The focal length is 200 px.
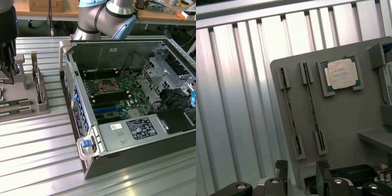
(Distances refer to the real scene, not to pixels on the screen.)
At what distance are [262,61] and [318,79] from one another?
0.094 m

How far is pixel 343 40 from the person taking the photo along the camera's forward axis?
32.8cm

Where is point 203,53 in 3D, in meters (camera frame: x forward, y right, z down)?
(0.320, -0.147, -0.072)

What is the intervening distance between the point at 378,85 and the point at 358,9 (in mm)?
130

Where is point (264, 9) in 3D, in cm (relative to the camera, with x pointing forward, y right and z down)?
(32.5, -4.8, -14.5)

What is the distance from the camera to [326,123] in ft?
1.038

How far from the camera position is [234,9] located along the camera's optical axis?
0.322 metres

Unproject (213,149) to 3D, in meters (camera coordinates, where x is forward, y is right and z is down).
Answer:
(0.317, -0.131, 0.084)

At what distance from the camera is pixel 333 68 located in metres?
0.306

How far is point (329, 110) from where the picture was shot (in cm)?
31.7

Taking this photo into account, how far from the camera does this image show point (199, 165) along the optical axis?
31.6cm

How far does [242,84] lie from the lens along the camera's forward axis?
0.321 m

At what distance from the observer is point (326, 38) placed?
0.327m

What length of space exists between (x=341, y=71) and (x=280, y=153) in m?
0.164

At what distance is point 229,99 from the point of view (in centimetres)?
31.9

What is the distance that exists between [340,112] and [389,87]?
81mm

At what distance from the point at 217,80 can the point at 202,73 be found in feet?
0.088

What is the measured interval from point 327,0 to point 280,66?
133mm
